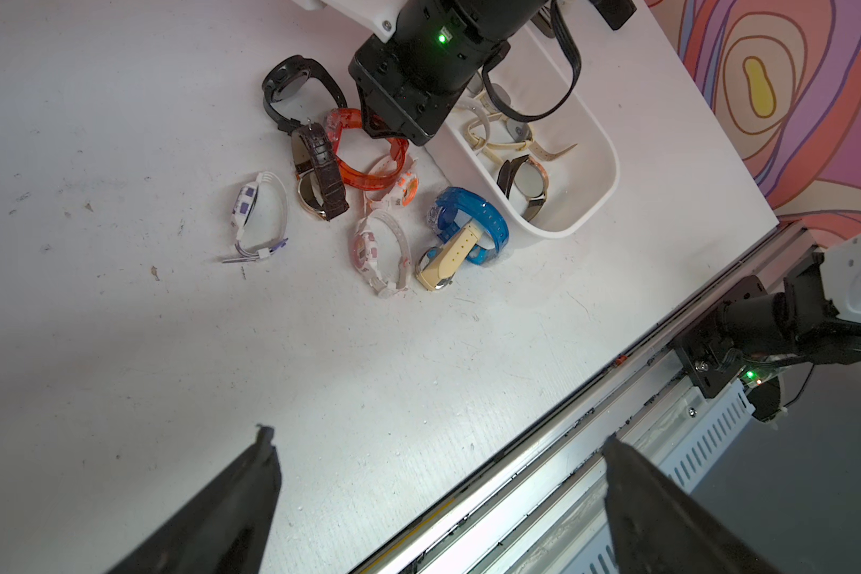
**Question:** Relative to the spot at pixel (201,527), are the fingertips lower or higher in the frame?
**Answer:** Higher.

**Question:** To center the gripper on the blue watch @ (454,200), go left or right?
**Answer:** Right.

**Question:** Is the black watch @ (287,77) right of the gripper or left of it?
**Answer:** Left.

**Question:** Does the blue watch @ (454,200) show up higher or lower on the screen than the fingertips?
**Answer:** Higher.

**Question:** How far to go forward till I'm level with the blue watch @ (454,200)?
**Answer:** Approximately 0.235 m.

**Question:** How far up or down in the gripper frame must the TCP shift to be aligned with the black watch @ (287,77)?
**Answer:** Up 0.081 m.

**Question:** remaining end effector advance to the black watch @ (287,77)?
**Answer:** Approximately 0.260 m.

